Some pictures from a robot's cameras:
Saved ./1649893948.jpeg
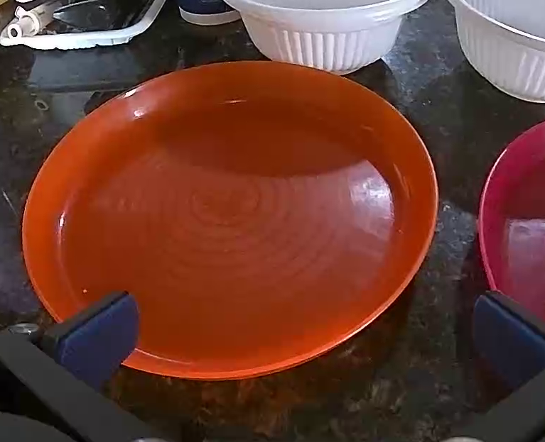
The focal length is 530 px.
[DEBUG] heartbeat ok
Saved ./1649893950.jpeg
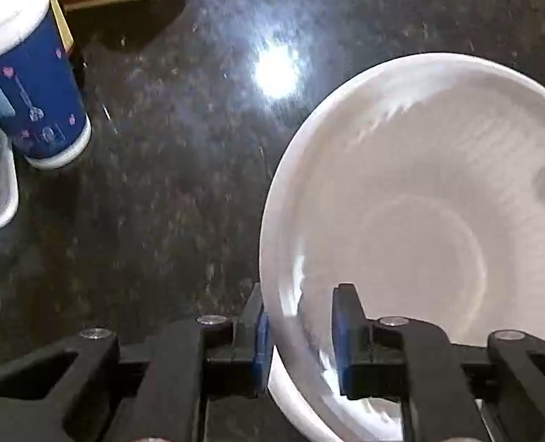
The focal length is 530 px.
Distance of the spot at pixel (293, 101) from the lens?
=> 39.5 cm.
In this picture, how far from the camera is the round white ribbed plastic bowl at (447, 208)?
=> 19.0 cm.
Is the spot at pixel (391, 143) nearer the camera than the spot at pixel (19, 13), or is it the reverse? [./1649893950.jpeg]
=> The spot at pixel (391, 143).
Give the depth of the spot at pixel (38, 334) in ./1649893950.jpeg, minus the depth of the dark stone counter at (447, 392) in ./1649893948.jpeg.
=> 12.8 cm.
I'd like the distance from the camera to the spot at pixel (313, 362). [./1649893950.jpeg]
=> 13.0 cm.
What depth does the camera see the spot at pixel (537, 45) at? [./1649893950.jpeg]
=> 41.2 cm.
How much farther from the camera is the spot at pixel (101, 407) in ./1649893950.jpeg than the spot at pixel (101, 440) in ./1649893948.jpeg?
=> 2.0 cm.
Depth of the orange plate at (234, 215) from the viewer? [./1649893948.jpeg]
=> 24.6 cm.
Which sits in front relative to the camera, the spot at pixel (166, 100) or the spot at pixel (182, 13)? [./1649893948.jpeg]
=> The spot at pixel (166, 100).
